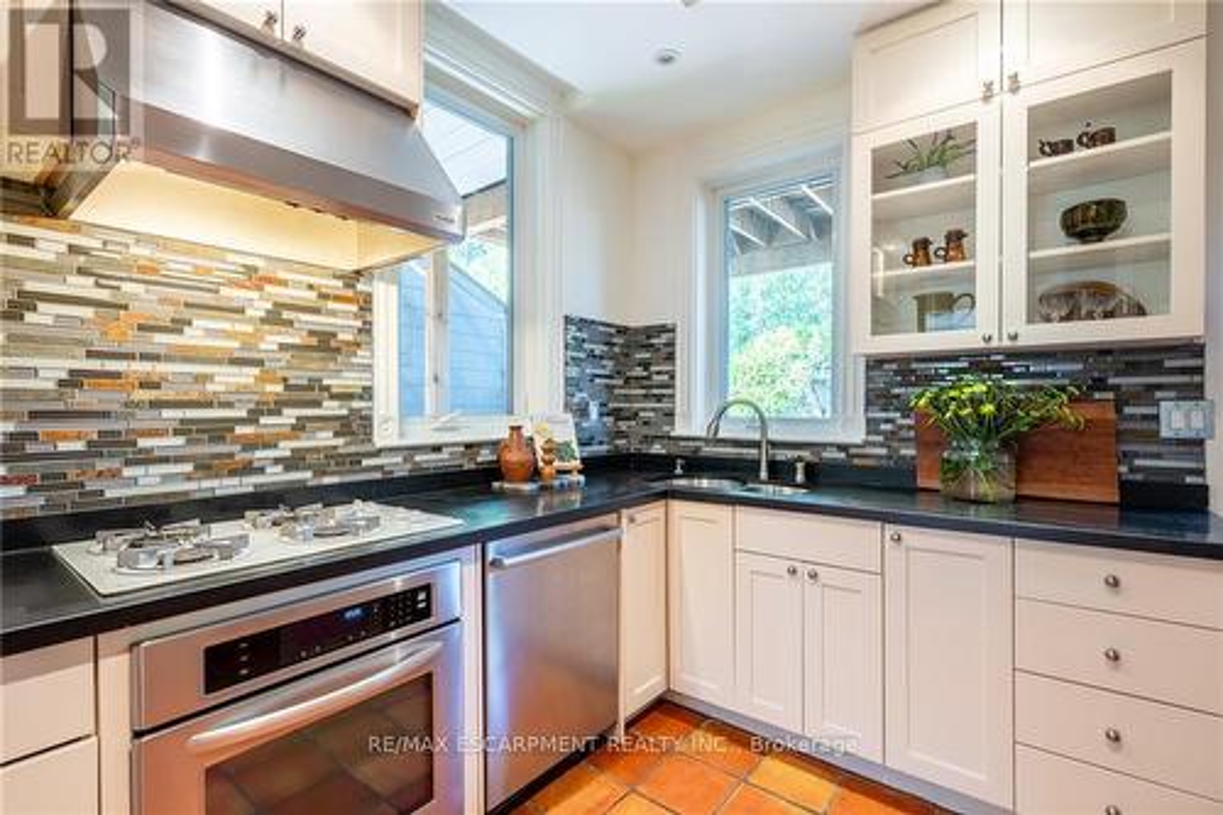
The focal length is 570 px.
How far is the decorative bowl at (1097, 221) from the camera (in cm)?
168.0
